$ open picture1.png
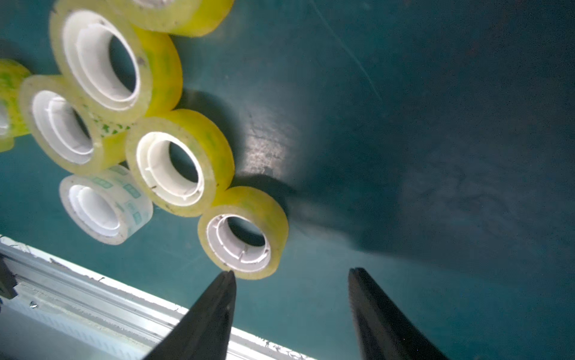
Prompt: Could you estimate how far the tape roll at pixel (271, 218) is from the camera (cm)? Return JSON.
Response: {"estimate_cm": 10.0}

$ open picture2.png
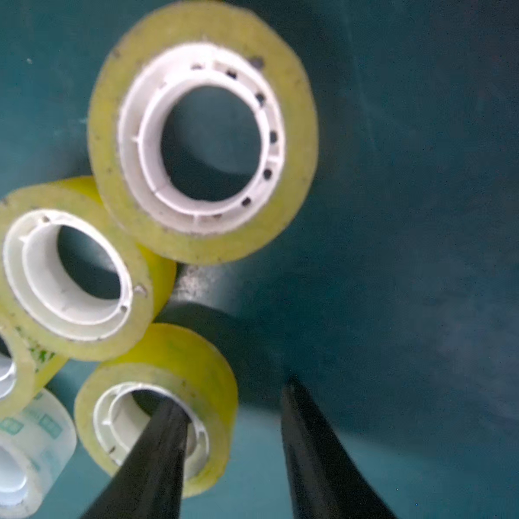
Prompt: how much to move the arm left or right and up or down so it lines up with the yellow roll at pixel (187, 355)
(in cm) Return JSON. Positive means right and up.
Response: {"right_cm": -1.2, "up_cm": 2.6}

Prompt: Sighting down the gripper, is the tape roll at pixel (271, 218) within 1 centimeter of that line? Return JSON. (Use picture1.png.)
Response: {"estimate": false}

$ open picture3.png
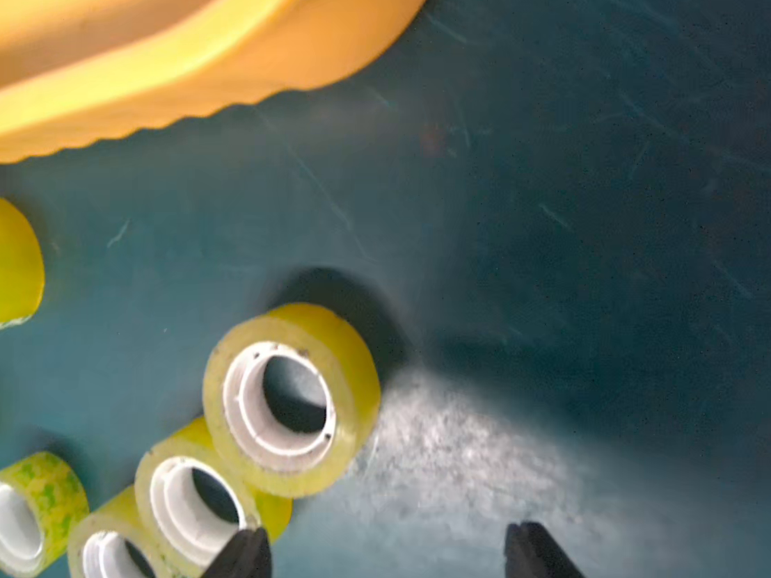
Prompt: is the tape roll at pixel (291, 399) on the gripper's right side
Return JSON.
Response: {"estimate": false}

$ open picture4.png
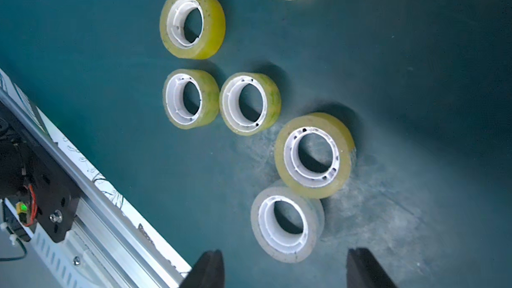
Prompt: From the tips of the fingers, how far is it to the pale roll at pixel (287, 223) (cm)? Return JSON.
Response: {"estimate_cm": 10.8}

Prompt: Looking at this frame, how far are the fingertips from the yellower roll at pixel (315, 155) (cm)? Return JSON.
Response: {"estimate_cm": 10.2}

